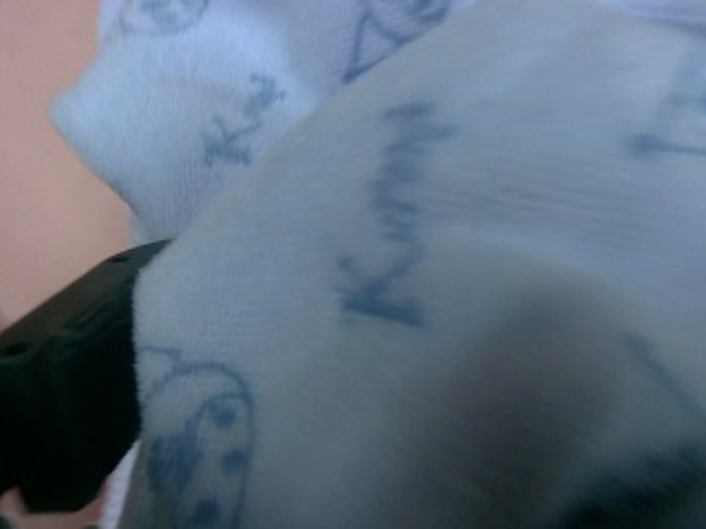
1. In this picture, how far from the camera is the surface at (54, 159)? In centimeters, please.
15.1 cm
2. Give the depth of the surface at (67, 208) relative to the camera. In centimeters, please.
15.1 cm
3. camera to the surface at (54, 192) distance pls
In centimeters, please.
15.2 cm
4. Please verify whether the lens is less than 8 cm from the surface at (31, 252).
Nope
